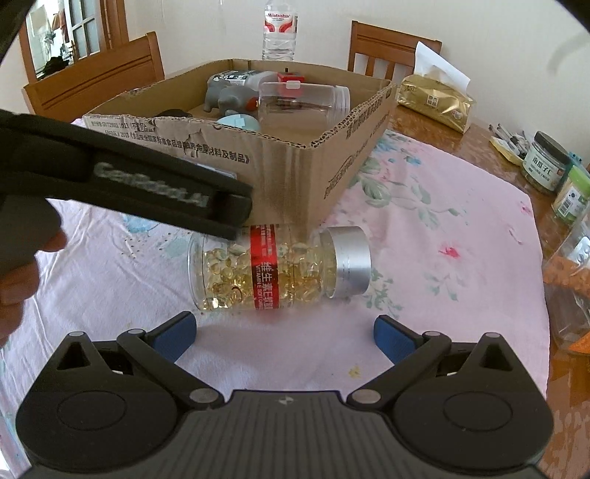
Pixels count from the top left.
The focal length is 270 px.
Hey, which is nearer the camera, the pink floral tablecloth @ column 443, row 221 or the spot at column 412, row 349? the spot at column 412, row 349
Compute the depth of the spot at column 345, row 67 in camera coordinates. 102.5 centimeters
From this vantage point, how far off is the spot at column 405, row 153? 28.3 centimeters
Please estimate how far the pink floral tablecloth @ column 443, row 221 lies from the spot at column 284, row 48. 43.7 centimeters
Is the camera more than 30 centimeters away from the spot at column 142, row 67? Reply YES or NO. YES
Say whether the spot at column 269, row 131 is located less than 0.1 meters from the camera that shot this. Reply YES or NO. NO
